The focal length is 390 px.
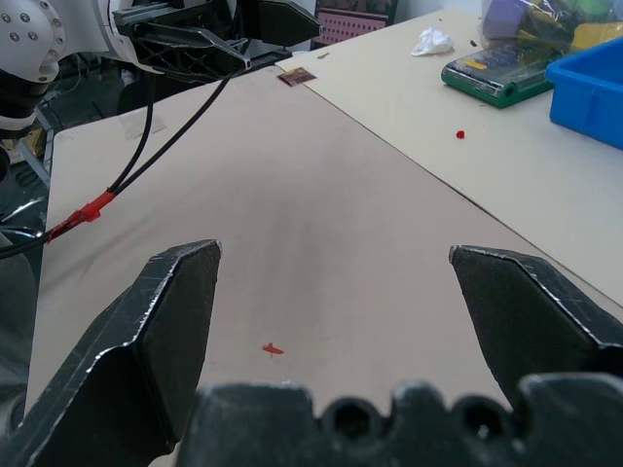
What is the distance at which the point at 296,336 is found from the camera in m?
0.265

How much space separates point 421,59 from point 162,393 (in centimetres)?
67.7

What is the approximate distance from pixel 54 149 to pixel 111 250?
278 mm

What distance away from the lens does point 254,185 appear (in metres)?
0.413

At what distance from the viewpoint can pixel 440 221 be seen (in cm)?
33.5

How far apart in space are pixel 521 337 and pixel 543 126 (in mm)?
440

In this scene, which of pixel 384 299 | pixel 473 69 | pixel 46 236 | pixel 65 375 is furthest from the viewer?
pixel 473 69

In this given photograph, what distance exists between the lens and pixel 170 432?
65mm

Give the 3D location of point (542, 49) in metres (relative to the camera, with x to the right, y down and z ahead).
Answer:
(0.332, -0.258, 0.539)

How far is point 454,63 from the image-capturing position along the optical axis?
530 mm

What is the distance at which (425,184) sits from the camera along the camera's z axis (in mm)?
378

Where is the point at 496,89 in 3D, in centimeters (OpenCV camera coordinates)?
(23.0, -17.2, 46.5)

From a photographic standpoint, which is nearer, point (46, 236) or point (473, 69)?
point (46, 236)

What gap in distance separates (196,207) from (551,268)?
356mm

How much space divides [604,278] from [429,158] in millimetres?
199

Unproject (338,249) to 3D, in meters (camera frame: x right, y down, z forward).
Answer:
(0.026, 0.015, 0.324)

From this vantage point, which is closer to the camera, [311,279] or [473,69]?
[311,279]

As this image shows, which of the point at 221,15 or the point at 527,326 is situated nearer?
the point at 527,326

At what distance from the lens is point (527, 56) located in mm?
523

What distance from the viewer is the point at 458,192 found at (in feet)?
1.194

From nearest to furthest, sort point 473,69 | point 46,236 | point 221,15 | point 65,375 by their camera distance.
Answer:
point 65,375 < point 221,15 < point 46,236 < point 473,69

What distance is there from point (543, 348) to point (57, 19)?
30.8 centimetres

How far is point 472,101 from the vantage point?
49.4cm
